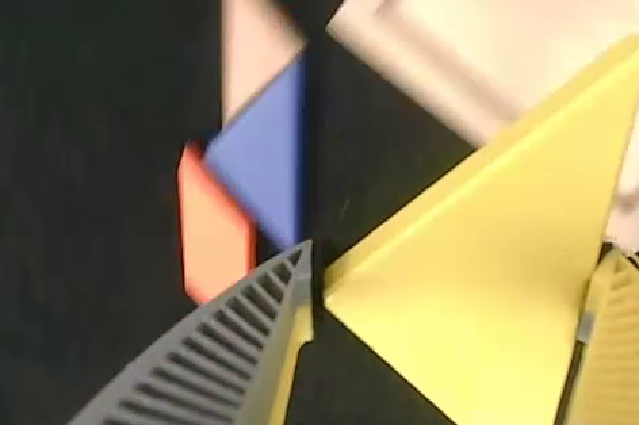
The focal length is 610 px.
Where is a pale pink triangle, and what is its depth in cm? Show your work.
Pixel: (255, 23)
Endpoints: (222, 40), (302, 38)
Size in pixels = sqrt((302 - 222)^2 + (40 - 38)^2) = 80 px
Real size: about 2.7 cm
Distance from the camera = focal length * real size / size in pixels = 610 * 2.7 / 80 = 20.6 cm
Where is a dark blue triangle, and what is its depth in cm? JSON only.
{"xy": [267, 159], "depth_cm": 20.9}
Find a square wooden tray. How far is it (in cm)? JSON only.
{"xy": [402, 38], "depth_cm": 19.3}
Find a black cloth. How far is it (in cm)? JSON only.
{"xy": [57, 10], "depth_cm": 22.0}
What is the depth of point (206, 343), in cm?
9.6
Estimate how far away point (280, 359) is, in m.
0.102
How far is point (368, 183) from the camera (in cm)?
21.2
